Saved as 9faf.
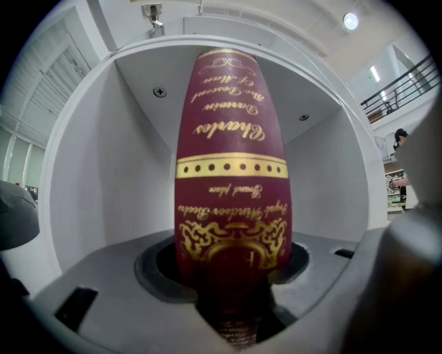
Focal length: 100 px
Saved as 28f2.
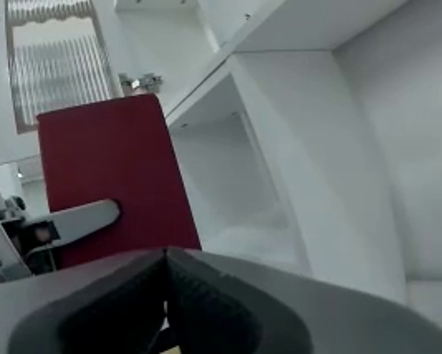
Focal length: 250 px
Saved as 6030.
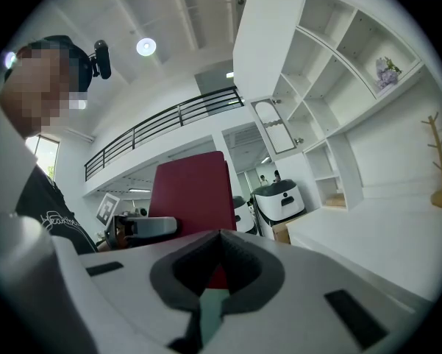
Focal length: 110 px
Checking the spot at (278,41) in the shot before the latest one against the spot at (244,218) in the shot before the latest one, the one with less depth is the spot at (278,41) in the shot before the latest one.
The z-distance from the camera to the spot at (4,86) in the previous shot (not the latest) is 33cm.
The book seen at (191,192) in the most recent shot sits 18cm from the camera.
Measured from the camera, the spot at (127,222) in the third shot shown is 15cm away.
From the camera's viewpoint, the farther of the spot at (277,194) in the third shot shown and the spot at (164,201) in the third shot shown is the spot at (277,194) in the third shot shown.
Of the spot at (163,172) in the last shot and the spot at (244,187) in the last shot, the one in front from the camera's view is the spot at (163,172) in the last shot.
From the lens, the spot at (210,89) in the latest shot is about 290cm away.
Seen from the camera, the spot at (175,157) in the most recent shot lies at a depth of 304cm.
